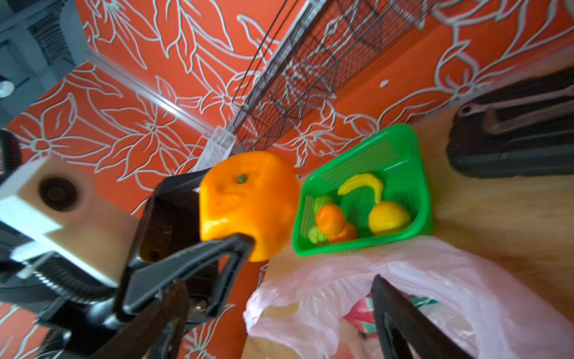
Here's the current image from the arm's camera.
Give an estimate of the distance between the black case at (511, 139) and the banana at (360, 183). (in mm) Answer: 306 millimeters
Is the basket at (423, 186) at a shallower depth than the orange fruit at (248, 202)? Answer: no
Does the camera see the banana at (360, 183) from a shorter distance than the plastic bag at (419, 272)? Answer: no
Of pixel (321, 267) and pixel (122, 134), is the latter farther from the camera? Answer: yes
Let me know the depth of pixel (211, 76). (in mm) Answer: 669 millimeters
distance from camera to the pink-red dragon fruit at (363, 313) (mm)? Answer: 356 millimeters
Can you tell how far pixel (365, 104) is from the camera (mm)? Answer: 589 millimeters
Which is further into the scene, the yellow fruit at (387, 217) or the black case at (511, 139)? Answer: the yellow fruit
